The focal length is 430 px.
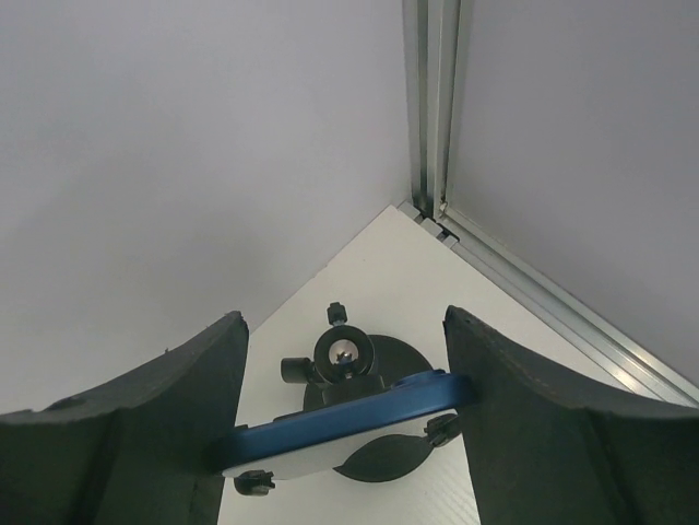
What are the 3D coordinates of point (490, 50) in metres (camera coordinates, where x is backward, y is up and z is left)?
(-0.276, 0.142, -0.091)

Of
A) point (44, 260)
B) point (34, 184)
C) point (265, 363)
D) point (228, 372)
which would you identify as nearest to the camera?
point (228, 372)

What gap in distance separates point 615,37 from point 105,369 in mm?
350

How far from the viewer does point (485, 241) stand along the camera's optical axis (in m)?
0.423

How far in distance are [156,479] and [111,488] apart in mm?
15

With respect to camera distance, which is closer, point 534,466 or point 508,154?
point 534,466

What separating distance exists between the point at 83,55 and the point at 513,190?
31.0 centimetres

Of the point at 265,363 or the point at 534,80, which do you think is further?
the point at 265,363

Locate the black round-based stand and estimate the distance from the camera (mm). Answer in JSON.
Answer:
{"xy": [371, 459], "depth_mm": 314}

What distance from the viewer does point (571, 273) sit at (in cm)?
37.3

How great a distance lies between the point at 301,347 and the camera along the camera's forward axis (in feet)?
1.228

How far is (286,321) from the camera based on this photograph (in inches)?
15.23

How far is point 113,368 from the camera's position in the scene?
278 mm

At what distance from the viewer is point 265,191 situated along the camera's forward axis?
0.919ft

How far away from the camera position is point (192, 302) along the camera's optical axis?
0.970 feet

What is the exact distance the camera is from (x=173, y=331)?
300 mm

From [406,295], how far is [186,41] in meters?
0.262

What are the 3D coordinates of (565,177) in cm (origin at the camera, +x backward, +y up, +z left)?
(-30.3, 6.5, -15.4)

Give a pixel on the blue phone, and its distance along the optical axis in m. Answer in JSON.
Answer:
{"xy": [339, 421], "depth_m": 0.103}
